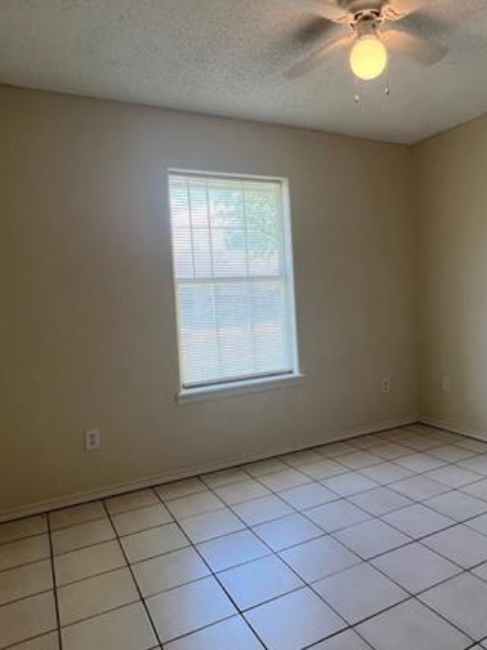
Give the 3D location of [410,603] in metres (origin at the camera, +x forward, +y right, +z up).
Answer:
(1.75, 0.67, -1.10)

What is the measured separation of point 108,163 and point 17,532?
7.28ft

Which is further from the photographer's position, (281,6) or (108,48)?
(108,48)

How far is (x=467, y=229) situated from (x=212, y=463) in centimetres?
267

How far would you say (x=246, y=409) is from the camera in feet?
11.4

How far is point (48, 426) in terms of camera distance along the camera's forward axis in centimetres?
298

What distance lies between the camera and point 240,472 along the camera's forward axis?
3.32 m

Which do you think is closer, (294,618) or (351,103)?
(294,618)

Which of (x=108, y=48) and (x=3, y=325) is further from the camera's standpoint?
(x=3, y=325)

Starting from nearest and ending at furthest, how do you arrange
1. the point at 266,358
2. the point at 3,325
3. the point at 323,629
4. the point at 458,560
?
the point at 323,629, the point at 458,560, the point at 3,325, the point at 266,358

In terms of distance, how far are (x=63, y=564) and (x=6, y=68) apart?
2557mm

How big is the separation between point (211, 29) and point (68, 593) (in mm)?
2622

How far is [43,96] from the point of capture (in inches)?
116

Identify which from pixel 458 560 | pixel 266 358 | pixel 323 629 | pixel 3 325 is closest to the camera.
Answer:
pixel 323 629

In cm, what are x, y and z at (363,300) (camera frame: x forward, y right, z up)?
(386, 105, 21)

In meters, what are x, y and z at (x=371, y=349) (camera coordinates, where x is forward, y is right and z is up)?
(3.92, 1.14, -0.22)

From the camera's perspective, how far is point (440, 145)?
12.2 ft

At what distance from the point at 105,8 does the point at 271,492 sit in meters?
2.66

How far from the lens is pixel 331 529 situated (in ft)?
7.85

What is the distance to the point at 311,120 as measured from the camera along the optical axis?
11.2 ft

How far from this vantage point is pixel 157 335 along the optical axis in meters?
3.21

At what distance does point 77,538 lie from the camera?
2.59m

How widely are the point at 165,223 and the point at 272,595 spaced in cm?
229
